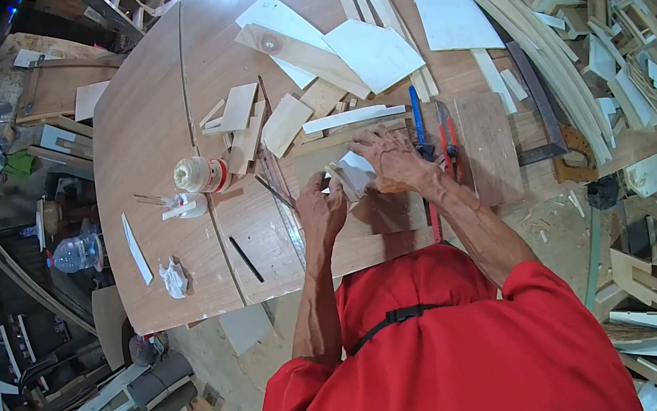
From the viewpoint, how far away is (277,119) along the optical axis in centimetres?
58.4

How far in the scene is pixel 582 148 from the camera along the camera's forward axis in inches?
13.78

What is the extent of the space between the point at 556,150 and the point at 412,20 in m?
0.410

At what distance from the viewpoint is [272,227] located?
605 millimetres

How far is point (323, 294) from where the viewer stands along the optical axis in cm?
38.0

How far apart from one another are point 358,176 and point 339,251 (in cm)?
16.2

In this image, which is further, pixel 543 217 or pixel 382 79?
pixel 543 217

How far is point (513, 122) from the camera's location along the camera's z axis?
42.3 cm

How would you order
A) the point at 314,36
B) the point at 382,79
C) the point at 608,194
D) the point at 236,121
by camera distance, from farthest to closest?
the point at 608,194, the point at 236,121, the point at 314,36, the point at 382,79

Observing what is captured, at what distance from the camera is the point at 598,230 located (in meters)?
0.886

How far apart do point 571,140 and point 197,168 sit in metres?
0.769

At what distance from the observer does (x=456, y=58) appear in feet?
1.494

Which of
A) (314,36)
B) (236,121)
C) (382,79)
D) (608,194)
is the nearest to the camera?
(382,79)

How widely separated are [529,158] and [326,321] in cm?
46.1

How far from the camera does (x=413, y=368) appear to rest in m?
0.217

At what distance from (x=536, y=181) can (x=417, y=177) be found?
0.275 meters

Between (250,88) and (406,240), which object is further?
(250,88)

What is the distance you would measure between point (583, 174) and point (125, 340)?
3.090 metres

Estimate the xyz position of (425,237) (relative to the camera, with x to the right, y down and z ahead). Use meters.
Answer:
(0.184, 0.059, 0.490)

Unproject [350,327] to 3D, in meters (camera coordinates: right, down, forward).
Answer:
(0.033, 0.204, 0.424)

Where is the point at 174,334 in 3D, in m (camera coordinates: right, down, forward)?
(-1.372, 1.036, 1.869)

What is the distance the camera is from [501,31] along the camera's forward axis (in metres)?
0.394
